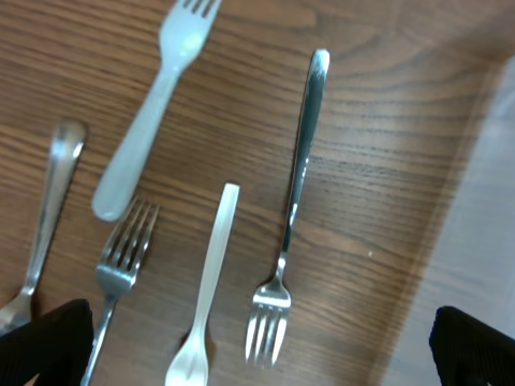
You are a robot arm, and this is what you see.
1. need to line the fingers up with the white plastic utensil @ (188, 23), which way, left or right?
left
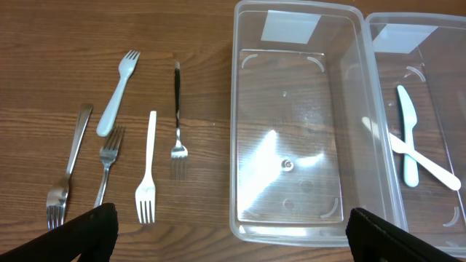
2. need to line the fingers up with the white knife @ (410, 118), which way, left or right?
right
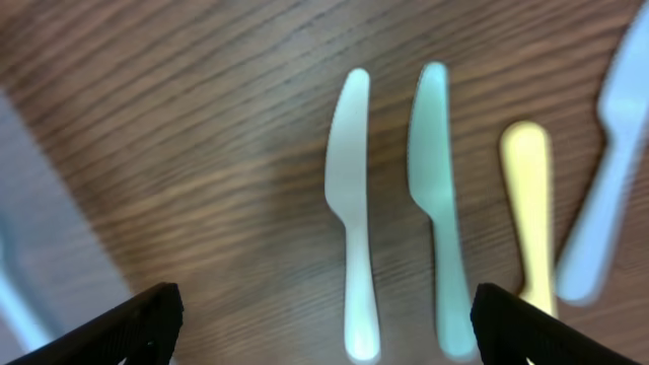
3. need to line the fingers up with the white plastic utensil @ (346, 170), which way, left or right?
right
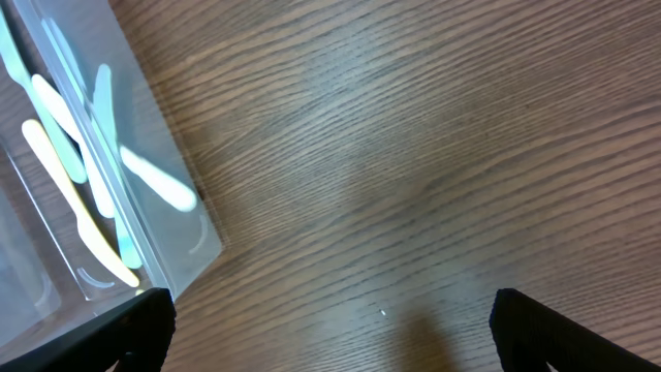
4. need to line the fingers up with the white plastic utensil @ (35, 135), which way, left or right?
left
